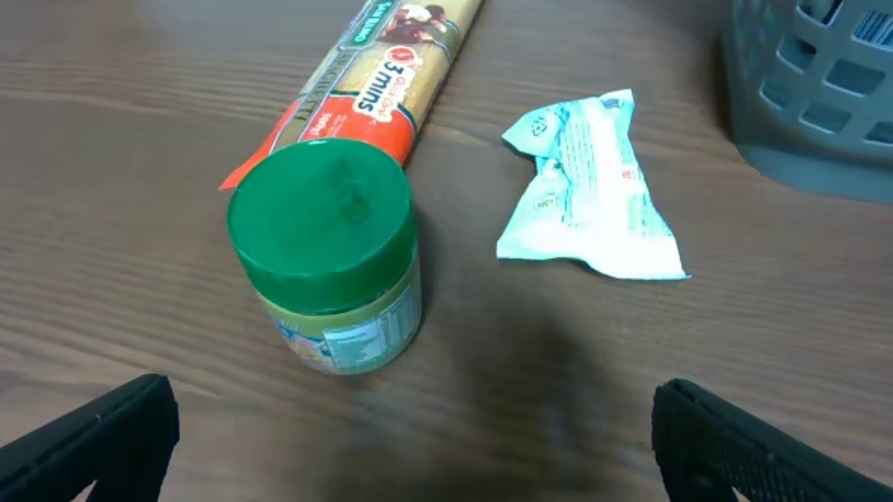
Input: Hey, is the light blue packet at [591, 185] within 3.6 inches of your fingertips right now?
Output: nope
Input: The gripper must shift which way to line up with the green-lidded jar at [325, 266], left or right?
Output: left
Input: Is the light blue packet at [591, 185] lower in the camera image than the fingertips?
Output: nope
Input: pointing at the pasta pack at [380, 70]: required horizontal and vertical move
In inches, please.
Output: left by 0.8 inches, then up by 1.1 inches
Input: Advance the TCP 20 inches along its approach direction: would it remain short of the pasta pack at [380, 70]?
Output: nope
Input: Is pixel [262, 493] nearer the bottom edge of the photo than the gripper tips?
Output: yep
